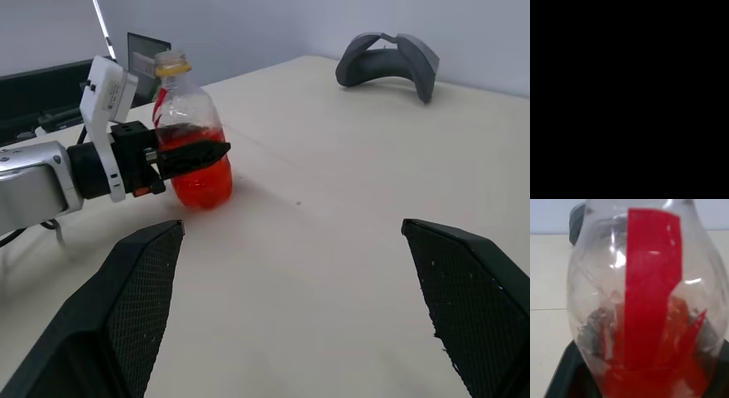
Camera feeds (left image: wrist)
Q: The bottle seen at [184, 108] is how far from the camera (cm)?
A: 29.7 cm
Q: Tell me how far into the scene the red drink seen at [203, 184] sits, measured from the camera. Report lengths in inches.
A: 13.2 in
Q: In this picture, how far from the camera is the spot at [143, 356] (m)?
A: 0.070 m
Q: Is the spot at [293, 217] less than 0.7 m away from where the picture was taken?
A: yes
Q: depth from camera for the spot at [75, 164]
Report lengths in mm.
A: 272 mm
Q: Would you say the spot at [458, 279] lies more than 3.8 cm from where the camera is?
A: yes
